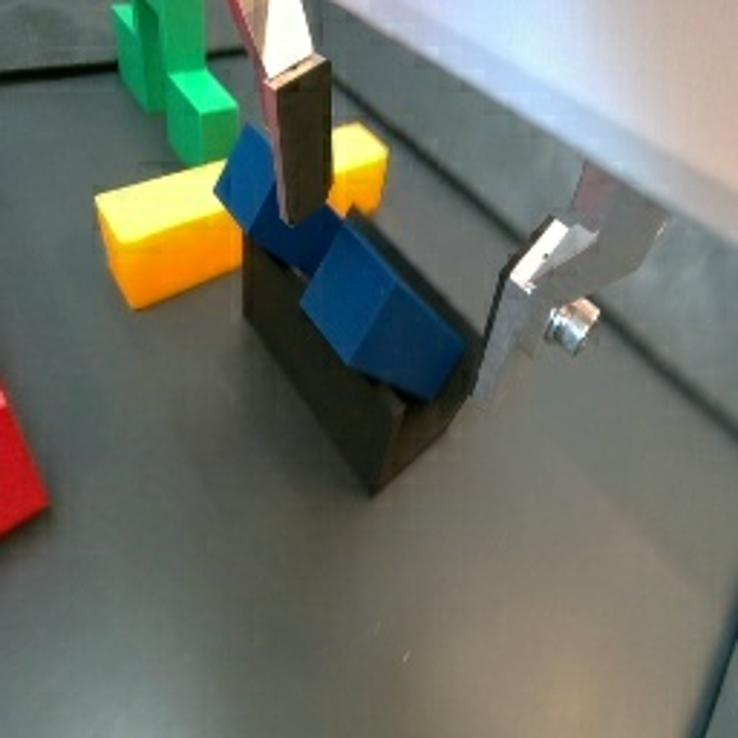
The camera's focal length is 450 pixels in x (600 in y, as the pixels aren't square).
Operator: Tell me the distance between the camera and the spot at pixel (41, 185). (in centimetres) Just the number.
Robot: 30.5
Operator: Estimate how far the spot at pixel (237, 707) lies from the spot at pixel (433, 540) in the physical scene. (in centimetres) Just the number.
Robot: 10.1
Operator: From the spot at pixel (38, 405), how far is the spot at pixel (41, 185)? (in centimetres) Just the number.
Robot: 15.3
Operator: Tell me the distance from the viewpoint to the spot at pixel (237, 707). (in centimetres) Just the number.
Robot: 16.5
Operator: If you measured straight from the spot at pixel (209, 67) to the spot at pixel (232, 603) with a ruler, what would you get? (in centimetres) Just the number.
Robot: 42.1
